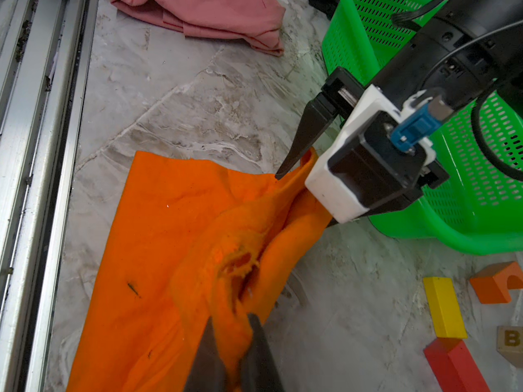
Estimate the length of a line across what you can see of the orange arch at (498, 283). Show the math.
Real size: about 6.6 cm
Endpoints: (477, 296), (522, 270)
Apparent size = sqrt((522 - 477)^2 + (296 - 270)^2) = 52 px
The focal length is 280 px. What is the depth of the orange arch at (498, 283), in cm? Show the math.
Distance = focal length * real size / apparent size = 280 * 6.6 / 52 = 35.5 cm
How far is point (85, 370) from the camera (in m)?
0.187
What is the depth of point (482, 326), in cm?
33.7
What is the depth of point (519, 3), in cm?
15.5
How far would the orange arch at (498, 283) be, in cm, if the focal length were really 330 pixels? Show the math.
Distance = focal length * real size / apparent size = 330 * 6.6 / 52 = 41.9 cm
